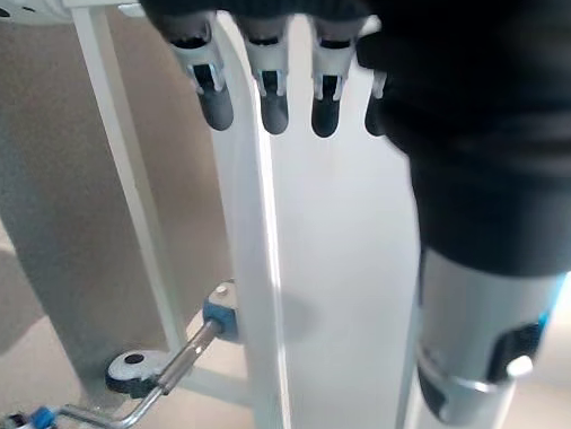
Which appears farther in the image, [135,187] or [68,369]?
[68,369]

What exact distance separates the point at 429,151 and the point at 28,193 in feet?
2.22

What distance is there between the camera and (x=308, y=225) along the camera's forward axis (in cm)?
25.9

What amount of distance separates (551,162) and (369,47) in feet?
0.12

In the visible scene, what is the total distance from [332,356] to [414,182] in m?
0.27

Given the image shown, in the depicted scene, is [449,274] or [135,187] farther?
[135,187]

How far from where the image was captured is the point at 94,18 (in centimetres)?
45.6

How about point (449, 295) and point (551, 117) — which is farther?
point (449, 295)

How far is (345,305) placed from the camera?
0.27 m

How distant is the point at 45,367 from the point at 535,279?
77.4cm

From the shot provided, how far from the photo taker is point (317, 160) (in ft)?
0.78

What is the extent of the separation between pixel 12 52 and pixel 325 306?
1.893 ft

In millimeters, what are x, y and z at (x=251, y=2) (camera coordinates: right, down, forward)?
(-6, -41, 74)

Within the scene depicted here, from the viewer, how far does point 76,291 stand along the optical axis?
26.13 inches

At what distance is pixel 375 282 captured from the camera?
0.25 meters

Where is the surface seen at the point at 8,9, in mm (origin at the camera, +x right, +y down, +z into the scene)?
(-324, -239, 464)

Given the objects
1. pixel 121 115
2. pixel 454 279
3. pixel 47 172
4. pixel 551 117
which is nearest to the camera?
pixel 551 117

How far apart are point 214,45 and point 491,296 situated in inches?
4.74

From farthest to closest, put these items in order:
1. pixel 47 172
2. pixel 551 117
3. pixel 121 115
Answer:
pixel 47 172
pixel 121 115
pixel 551 117

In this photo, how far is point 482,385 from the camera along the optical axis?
79 millimetres

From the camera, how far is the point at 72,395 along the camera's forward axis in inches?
26.48

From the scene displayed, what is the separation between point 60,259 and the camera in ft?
2.09

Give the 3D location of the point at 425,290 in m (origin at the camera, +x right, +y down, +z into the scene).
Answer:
(0.033, 0.018, 0.080)
